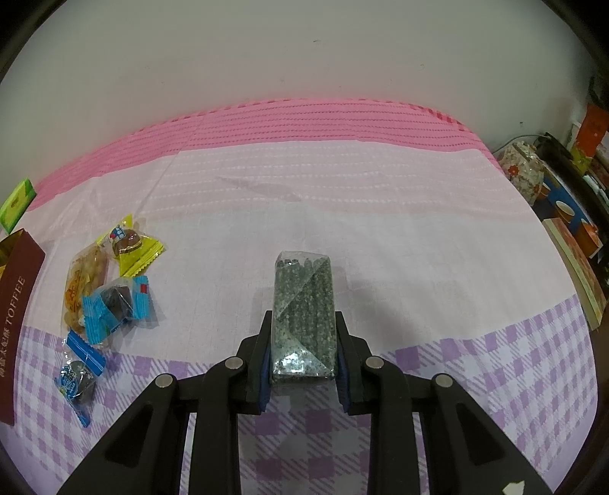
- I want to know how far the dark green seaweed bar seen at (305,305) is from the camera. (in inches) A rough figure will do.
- approximately 4 in
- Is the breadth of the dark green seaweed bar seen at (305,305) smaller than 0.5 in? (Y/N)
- N
